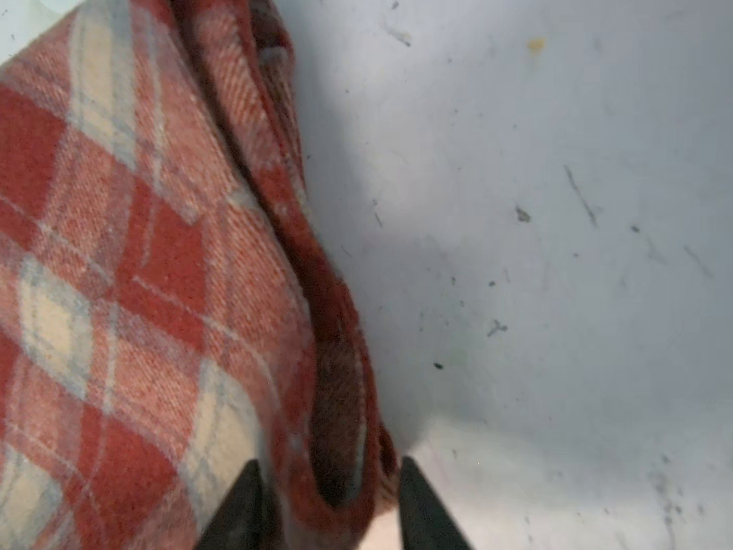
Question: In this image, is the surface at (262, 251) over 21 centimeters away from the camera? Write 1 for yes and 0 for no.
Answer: 0

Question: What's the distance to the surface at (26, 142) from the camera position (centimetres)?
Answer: About 11.2 centimeters.

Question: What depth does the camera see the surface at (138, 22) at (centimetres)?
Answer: About 9.2 centimeters.

